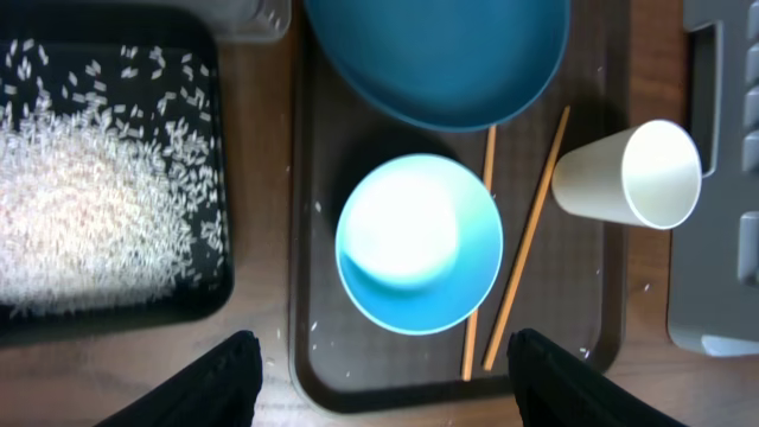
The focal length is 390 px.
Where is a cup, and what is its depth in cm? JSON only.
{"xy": [614, 170], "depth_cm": 26.2}
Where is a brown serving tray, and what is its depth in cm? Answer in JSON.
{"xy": [364, 368], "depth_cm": 29.4}
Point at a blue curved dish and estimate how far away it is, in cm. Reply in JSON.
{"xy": [452, 61], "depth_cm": 30.8}
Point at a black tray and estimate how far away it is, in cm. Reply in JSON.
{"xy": [83, 31], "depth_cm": 22.9}
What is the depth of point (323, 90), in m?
0.284
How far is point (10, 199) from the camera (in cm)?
22.9
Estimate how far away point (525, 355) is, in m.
0.080
